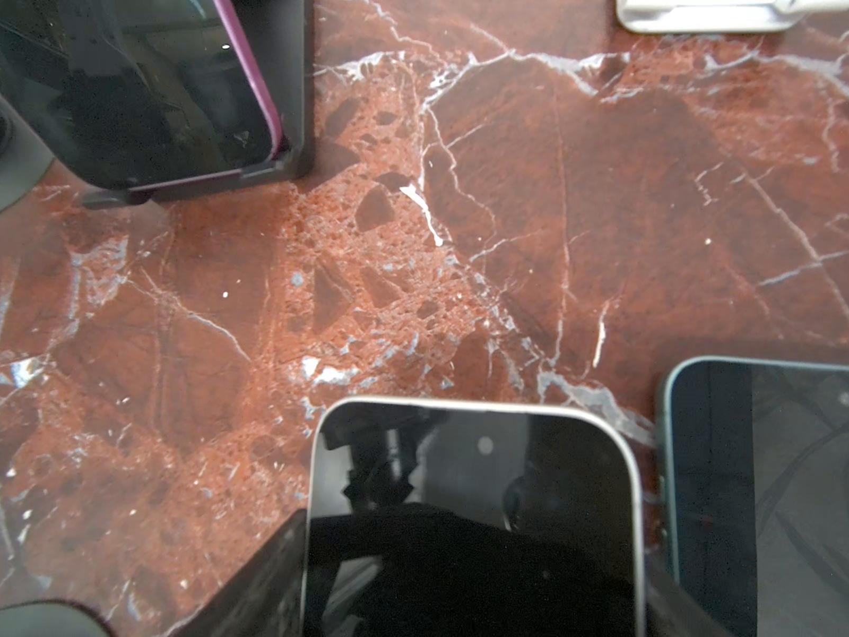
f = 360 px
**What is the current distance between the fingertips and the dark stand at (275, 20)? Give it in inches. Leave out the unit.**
8

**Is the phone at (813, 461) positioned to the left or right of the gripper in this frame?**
right

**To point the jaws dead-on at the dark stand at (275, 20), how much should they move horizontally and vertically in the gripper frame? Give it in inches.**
left by 3; up by 5

